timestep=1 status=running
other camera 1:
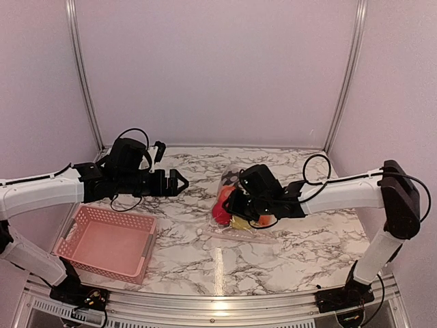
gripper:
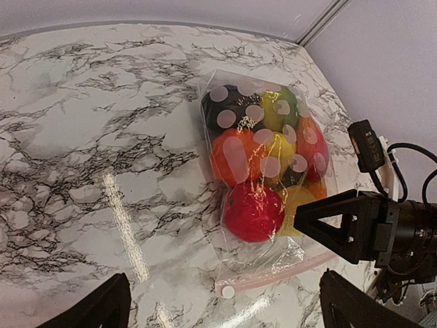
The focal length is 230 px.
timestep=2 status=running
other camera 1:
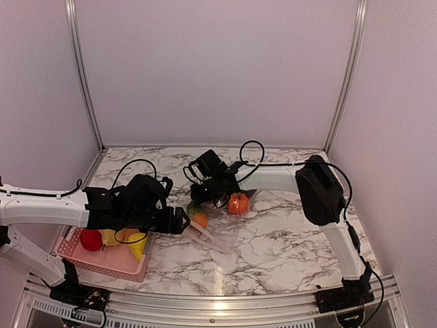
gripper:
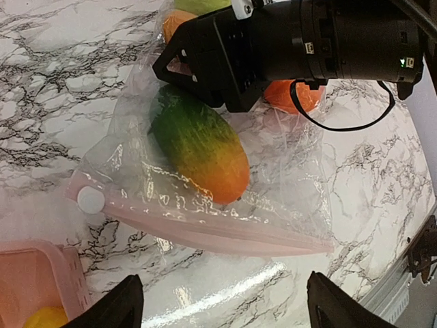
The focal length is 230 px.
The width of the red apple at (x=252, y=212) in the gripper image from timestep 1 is 7.6 centimeters.
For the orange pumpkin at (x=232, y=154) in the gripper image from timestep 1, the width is 6.4 centimeters.
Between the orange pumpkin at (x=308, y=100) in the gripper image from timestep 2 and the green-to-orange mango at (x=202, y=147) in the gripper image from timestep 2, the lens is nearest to the green-to-orange mango.
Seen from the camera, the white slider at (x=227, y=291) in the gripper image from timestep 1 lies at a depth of 27.1 centimeters.
